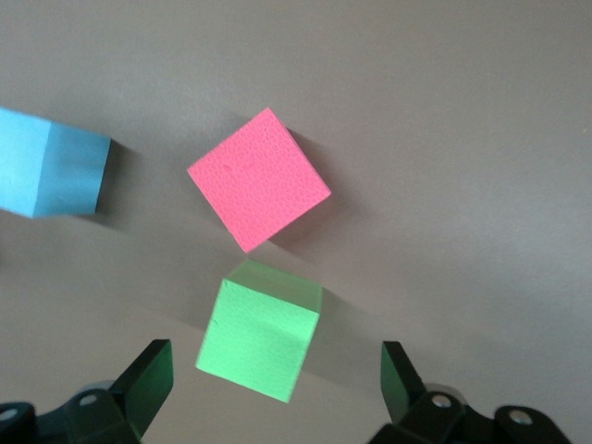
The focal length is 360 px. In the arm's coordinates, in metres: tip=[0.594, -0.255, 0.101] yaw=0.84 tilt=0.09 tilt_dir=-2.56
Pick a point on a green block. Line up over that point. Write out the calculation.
Green block: at (260, 332)
Spot straight below the gripper: (288, 327)
Error right in the image ≈ -0.017 m
Error up in the image ≈ -0.003 m
Image right, in the arm's axes = (cos(yaw), sin(yaw)) = (cos(0.84), sin(0.84)) = (0.667, 0.745)
Image up, in the arm's axes = (-sin(yaw), cos(yaw)) = (-0.745, 0.667)
Move = error right × image right + error up × image up = -0.017 × (0.667, 0.745) + (-0.003) × (-0.745, 0.667) = (-0.009, -0.015) m
Target = tip + move = (0.594, -0.255) + (-0.009, -0.015) = (0.585, -0.270) m
Distance to move = √((-0.009)² + (-0.015)²) = 0.017 m
Already lined up (within 0.02 m)? 0.017 < 0.02, so yes
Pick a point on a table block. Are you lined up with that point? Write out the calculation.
Table block: at (257, 179)
Spot straight below the gripper: (288, 327)
Error right in the image ≈ -0.016 m
Error up in the image ≈ 0.085 m
Image right, in the arm's axes = (cos(yaw), sin(yaw)) = (cos(0.84), sin(0.84)) = (0.667, 0.745)
Image up, in the arm's axes = (-sin(yaw), cos(yaw)) = (-0.745, 0.667)
Move = error right × image right + error up × image up = -0.016 × (0.667, 0.745) + 0.085 × (-0.745, 0.667) = (-0.074, 0.045) m
Target = tip + move = (0.594, -0.255) + (-0.074, 0.045) = (0.520, -0.210) m
Distance to move = √((-0.074)² + 0.045²) = 0.087 m
Lined up (within 0.02 m)? 0.087 ≥ 0.02, so no
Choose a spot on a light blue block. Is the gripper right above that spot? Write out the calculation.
Light blue block: at (52, 162)
Spot straight below the gripper: (288, 327)
Error right in the image ≈ -0.151 m
Error up in the image ≈ 0.101 m
Image right, in the arm's axes = (cos(yaw), sin(yaw)) = (cos(0.84), sin(0.84)) = (0.667, 0.745)
Image up, in the arm's axes = (-sin(yaw), cos(yaw)) = (-0.745, 0.667)
Move = error right × image right + error up × image up = -0.151 × (0.667, 0.745) + 0.101 × (-0.745, 0.667) = (-0.176, -0.045) m
Target = tip + move = (0.594, -0.255) + (-0.176, -0.045) = (0.418, -0.300) m
Distance to move = √((-0.176)² + (-0.045)²) = 0.182 m
Lined up (within 0.02 m)? 0.182 ≥ 0.02, so no
